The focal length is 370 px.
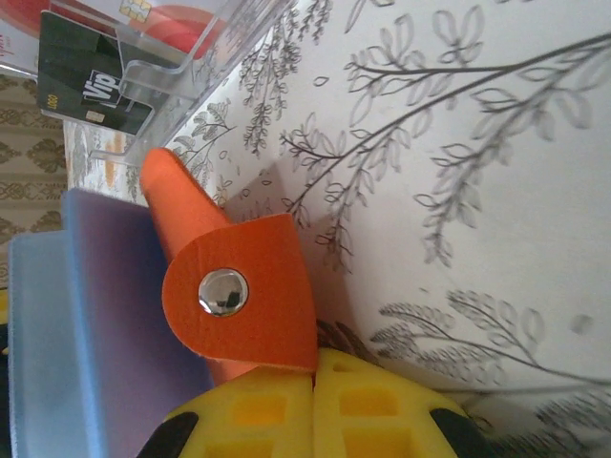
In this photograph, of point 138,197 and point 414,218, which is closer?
point 414,218

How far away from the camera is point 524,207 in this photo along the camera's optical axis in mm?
60

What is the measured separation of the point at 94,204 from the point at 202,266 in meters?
0.044

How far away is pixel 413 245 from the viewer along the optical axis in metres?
0.077

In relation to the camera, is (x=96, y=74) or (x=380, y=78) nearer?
(x=380, y=78)

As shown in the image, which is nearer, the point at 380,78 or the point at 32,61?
the point at 380,78

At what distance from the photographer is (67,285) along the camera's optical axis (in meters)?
0.089

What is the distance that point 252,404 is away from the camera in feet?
0.234

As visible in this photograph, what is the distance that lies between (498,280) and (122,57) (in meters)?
0.151

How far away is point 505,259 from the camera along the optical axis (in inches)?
2.45

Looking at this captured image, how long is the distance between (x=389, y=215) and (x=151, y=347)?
68mm

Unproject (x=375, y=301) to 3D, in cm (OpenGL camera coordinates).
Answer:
(1.6, -1.7, -8.6)

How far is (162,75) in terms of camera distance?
14.9 cm

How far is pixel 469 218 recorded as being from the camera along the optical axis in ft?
0.221

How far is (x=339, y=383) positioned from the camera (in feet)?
0.241

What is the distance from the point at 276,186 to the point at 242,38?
5.4cm

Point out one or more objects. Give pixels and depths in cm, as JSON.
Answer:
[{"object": "card holder", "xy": [181, 206], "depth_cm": 9.5}]

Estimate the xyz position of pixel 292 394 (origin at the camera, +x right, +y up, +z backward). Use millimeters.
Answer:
(-3, -31, -70)
